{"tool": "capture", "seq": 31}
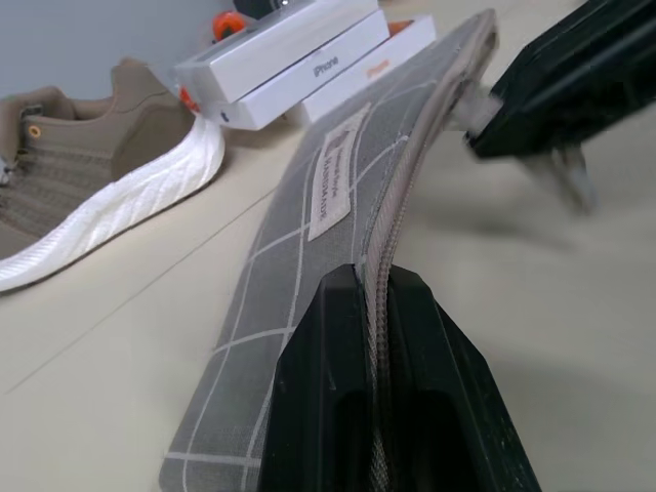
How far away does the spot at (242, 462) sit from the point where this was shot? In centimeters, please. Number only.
9.6
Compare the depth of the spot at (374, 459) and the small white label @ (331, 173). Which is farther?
small white label @ (331, 173)
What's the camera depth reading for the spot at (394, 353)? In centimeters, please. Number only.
6.8
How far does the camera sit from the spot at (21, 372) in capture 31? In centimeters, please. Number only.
23.2
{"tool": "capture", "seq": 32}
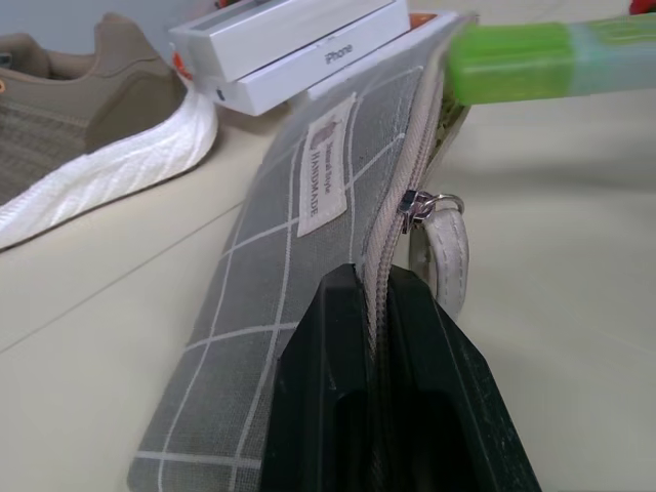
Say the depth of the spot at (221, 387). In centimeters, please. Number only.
11.4
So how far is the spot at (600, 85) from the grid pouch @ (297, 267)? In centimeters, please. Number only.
10.5
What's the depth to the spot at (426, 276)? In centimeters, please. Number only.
9.3
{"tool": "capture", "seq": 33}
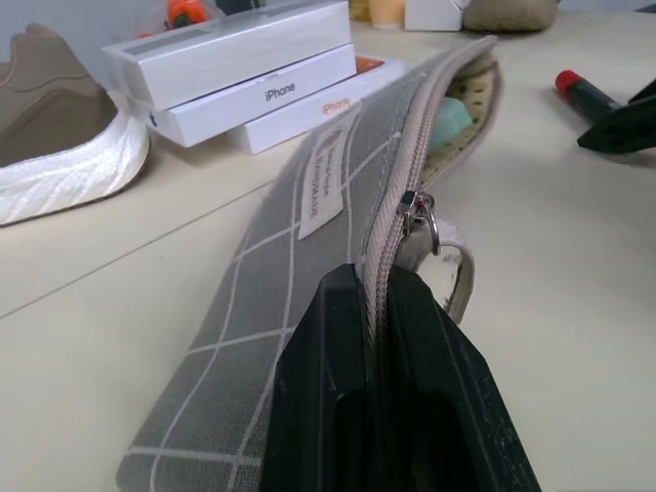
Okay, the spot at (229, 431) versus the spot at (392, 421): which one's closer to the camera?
spot at (392, 421)
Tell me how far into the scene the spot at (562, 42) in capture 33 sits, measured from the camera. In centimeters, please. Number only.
44.3
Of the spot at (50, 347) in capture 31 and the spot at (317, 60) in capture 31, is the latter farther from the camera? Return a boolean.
True
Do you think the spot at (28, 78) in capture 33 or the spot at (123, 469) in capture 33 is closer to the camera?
spot at (123, 469) in capture 33
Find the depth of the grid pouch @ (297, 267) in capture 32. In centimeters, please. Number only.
11.9
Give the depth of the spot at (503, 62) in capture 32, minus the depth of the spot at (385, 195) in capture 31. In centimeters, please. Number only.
2.3
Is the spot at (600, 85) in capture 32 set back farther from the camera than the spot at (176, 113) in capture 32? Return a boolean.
False
